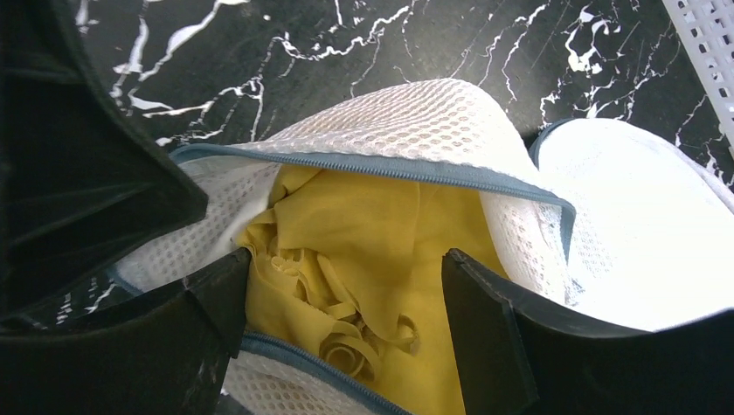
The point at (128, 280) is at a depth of 146 mm.
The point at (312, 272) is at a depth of 150 mm.
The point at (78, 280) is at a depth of 111 mm.
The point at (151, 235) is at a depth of 137 mm.
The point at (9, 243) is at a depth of 87 mm.
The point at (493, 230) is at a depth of 139 mm.
